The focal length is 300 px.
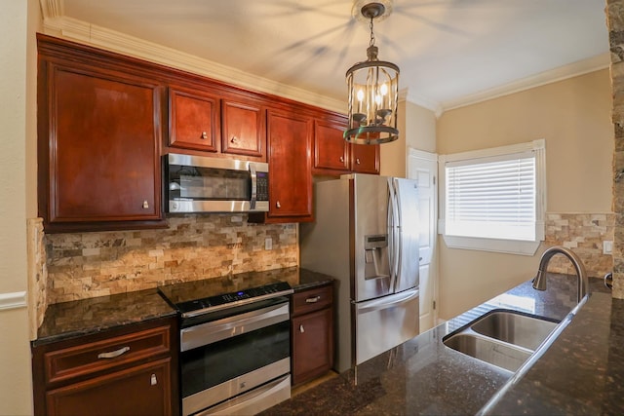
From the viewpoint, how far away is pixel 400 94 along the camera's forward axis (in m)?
3.11

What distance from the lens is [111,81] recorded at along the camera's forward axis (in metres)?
1.79

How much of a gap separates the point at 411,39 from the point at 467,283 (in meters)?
2.53

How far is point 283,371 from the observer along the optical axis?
2199mm

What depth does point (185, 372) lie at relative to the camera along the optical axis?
176cm

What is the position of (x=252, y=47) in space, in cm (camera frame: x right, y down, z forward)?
(-45, -120, 220)

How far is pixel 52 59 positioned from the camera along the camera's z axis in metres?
1.62

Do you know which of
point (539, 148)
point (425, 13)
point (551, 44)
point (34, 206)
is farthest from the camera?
point (539, 148)

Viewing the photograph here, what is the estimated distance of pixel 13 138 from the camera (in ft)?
4.19

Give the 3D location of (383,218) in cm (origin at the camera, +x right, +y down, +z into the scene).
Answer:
(62, 9, 256)

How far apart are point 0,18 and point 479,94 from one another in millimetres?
3611

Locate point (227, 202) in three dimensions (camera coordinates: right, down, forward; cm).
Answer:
(-61, -4, 215)

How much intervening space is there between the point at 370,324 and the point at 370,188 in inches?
45.5

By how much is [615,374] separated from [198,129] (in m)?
2.26

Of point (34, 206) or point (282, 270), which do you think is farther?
point (282, 270)

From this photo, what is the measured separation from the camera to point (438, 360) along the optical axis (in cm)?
100

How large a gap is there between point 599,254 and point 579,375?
8.45ft

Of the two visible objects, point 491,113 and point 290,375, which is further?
point 491,113

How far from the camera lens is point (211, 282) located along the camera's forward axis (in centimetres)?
235

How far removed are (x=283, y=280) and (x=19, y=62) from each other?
6.49 ft

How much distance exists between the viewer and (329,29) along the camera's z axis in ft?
6.48

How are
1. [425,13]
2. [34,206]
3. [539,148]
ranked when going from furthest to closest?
[539,148] > [425,13] > [34,206]
